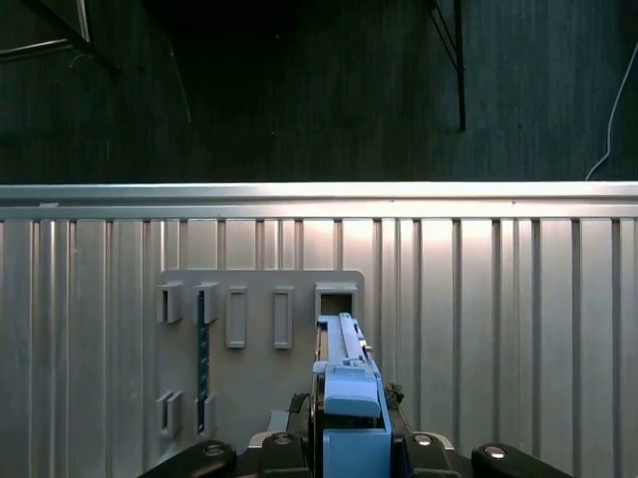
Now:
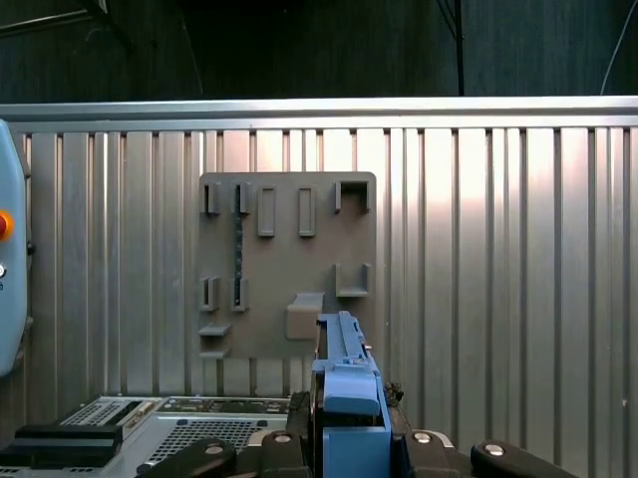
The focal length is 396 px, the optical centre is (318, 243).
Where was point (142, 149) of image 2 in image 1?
[94, 239]
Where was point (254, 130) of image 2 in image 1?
[223, 220]
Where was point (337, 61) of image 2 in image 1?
[332, 89]
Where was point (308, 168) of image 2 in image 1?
[285, 266]
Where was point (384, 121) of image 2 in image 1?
[374, 210]
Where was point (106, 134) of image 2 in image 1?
[53, 222]
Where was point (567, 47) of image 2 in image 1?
[574, 75]
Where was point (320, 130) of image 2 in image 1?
[299, 220]
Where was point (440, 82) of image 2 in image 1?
[440, 110]
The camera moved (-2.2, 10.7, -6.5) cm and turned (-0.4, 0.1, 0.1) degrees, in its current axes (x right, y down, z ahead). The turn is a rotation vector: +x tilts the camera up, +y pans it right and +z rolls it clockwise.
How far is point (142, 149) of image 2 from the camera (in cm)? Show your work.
Same point in image 1: (94, 239)
Lens distortion: small
With the camera's turn undone = (94, 239) rotated by (0.4, -0.1, -0.1) degrees = (93, 237)
Parallax in y = 237 - 149 = 88 px
Pixels from centre = 237 - 243 = -6 px
Depth = (focal length * move down - pixels from centre * move ahead) / parallax = (396 * 10.7 - (-6) * (-6.5)) / 88 = (4237.2 - 39) / 88 = 4198.2 / 88 = 47.7 cm
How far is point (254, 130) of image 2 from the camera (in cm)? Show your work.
Same point in image 1: (223, 220)
Lens distortion: small
With the camera's turn undone = (223, 220) rotated by (0.4, -0.1, -0.1) degrees = (222, 217)
Parallax in y = 217 - 130 = 87 px
Pixels from centre = 217 - 243 = -26 px
Depth = (focal length * move down - pixels from centre * move ahead) / parallax = (396 * 10.7 - (-26) * (-6.5)) / 87 = (4237.2 - 169) / 87 = 4068.2 / 87 = 46.8 cm
